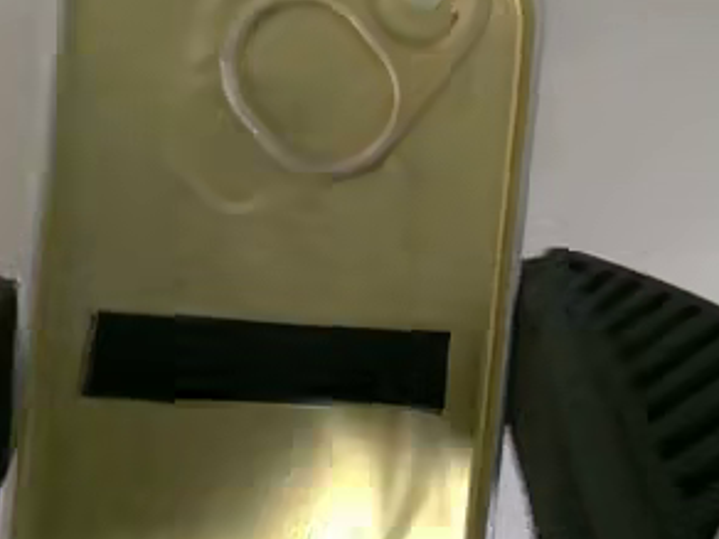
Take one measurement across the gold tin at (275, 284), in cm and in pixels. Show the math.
Physical span ≈ 5.6 cm
Endpoints: (34, 261), (510, 307)
Span in pixels = sqrt((510 - 34)^2 + (307 - 261)^2) = 478 px
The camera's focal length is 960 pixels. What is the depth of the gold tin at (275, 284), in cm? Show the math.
Depth = focal length * physical span / span in pixels = 960 * 5.6 / 478 = 11.2 cm
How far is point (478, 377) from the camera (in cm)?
11.4
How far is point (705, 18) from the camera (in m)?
0.16
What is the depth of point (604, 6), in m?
0.16
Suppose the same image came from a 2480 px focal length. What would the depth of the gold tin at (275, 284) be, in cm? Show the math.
Depth = focal length * physical span / span in pixels = 2480 * 5.6 / 478 = 29.1 cm
